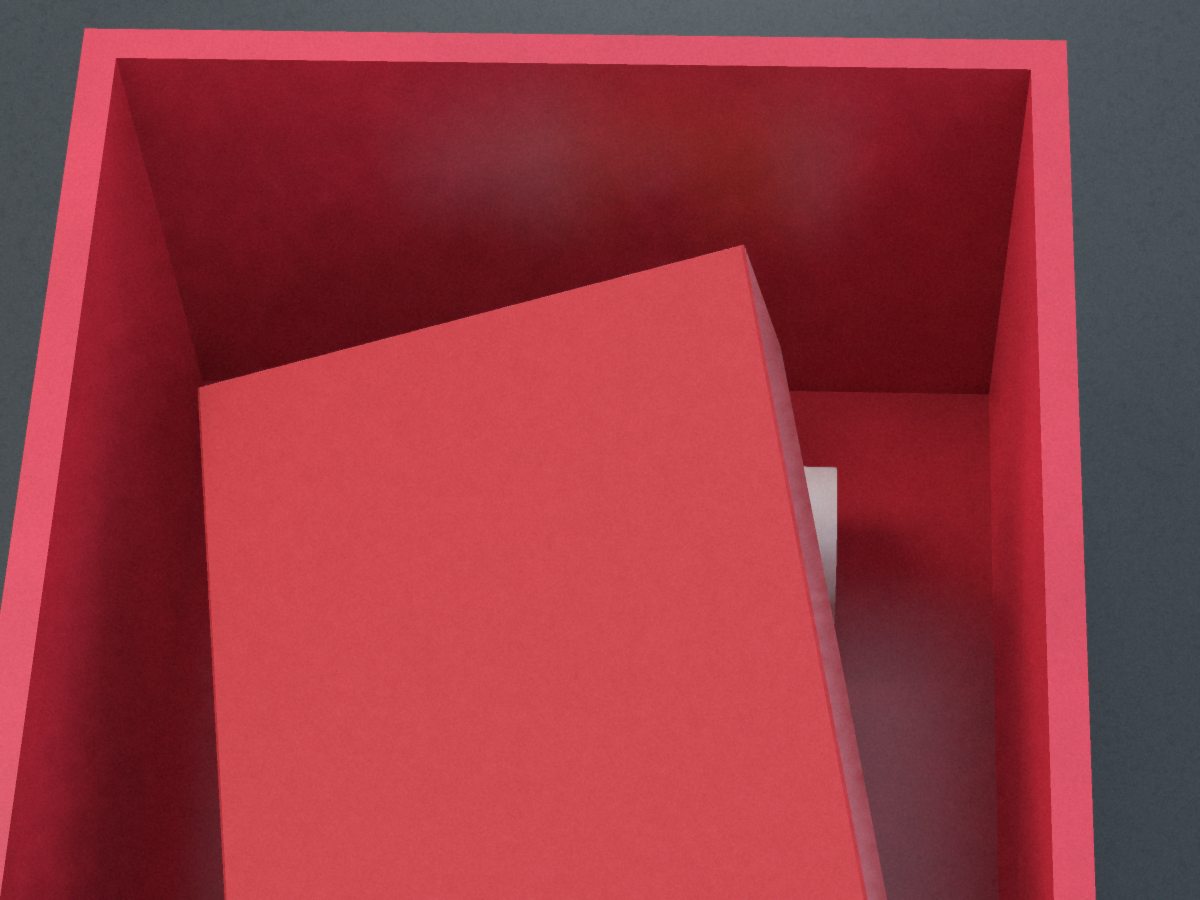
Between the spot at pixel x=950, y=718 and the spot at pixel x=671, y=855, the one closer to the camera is the spot at pixel x=671, y=855.
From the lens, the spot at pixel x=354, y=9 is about 110.5cm away.
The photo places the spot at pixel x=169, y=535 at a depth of 98.0cm.
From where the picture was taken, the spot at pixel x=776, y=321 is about 98.9cm away.
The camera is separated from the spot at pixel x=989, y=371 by 100.9cm.
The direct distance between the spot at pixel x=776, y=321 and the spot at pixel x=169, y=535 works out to 18.9cm.
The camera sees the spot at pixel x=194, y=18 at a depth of 110.6cm.
